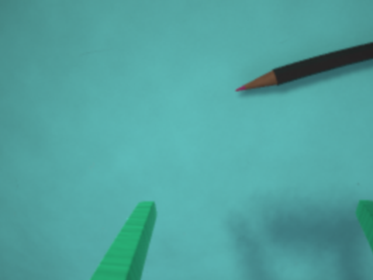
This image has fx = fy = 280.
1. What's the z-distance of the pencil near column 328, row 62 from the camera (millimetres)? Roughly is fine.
113 millimeters
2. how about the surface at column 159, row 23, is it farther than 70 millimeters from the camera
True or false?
true
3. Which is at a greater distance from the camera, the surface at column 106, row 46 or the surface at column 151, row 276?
the surface at column 151, row 276
